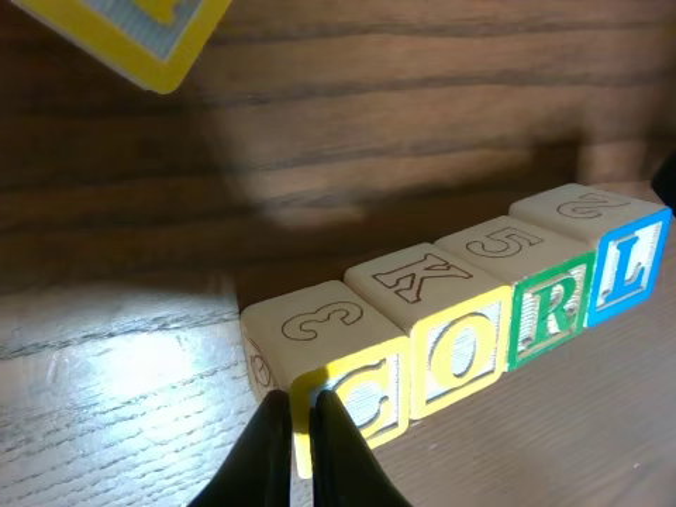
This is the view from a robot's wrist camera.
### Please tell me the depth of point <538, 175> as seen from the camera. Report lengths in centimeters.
Estimated at 14.9 centimeters.

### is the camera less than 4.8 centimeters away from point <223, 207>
no

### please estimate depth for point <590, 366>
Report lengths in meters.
Depth: 0.213 meters.

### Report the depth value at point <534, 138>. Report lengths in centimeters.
Its depth is about 14.2 centimeters.

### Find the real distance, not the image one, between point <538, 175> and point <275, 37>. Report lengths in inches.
I get 3.8 inches.

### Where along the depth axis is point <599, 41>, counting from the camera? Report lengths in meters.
Its depth is about 0.141 meters.

